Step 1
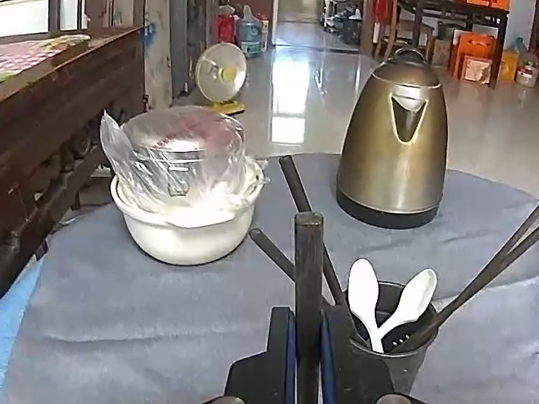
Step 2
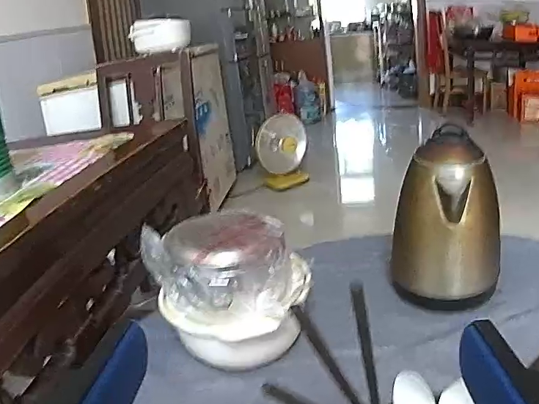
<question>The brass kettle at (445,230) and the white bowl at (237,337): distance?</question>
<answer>276 millimetres</answer>
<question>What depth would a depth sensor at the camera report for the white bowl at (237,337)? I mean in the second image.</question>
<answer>449 millimetres</answer>
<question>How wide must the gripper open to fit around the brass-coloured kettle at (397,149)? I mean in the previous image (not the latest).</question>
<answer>140 millimetres</answer>
